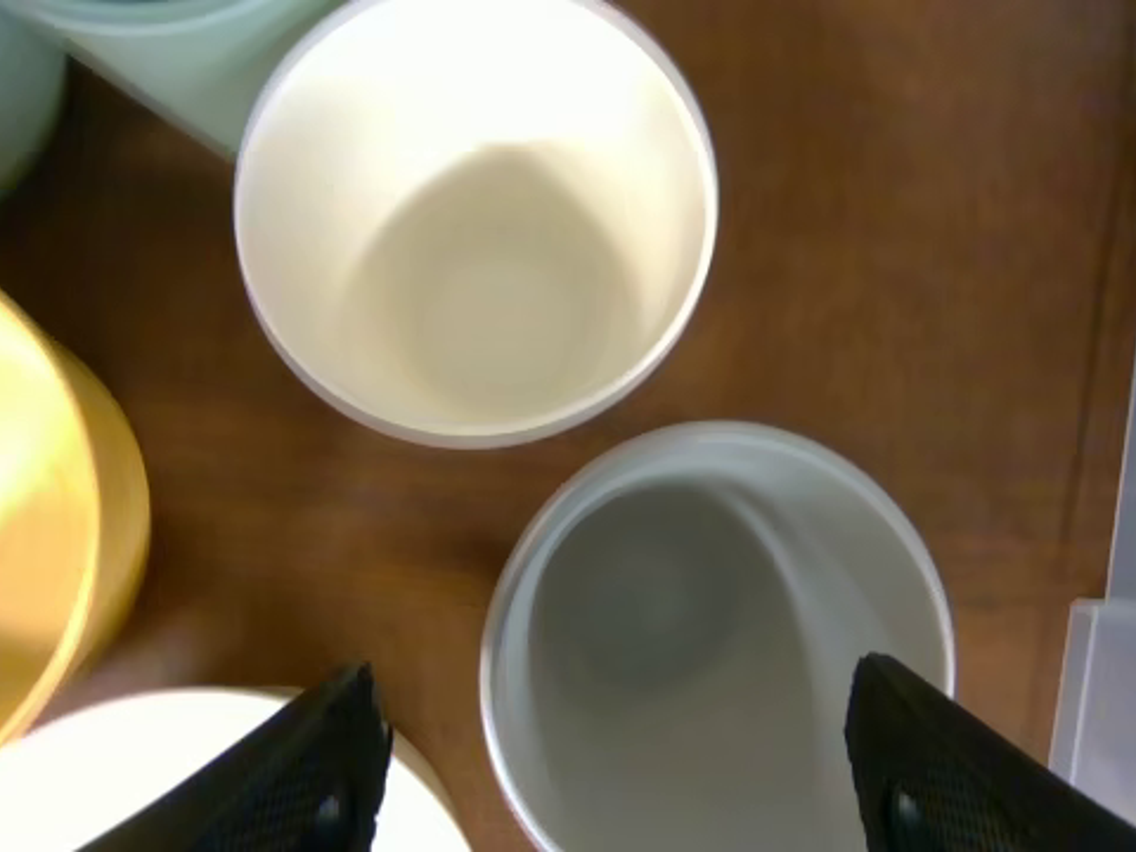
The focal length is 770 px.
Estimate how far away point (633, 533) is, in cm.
20.3
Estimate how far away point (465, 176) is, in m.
0.186
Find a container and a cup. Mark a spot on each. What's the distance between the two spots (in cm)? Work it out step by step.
Container: pixel (3, 469), depth ≈ 19.1 cm
Cup: pixel (476, 185), depth ≈ 19.0 cm
Difference across the image ≈ 13.9 cm
Depth difference = 19.1 - 19.0 = 0.1 cm
Straight-line distance = √(difference across the image² + depth difference²) = √(13.9² + 0.1²) = 13.9 cm
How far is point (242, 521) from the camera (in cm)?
19.7
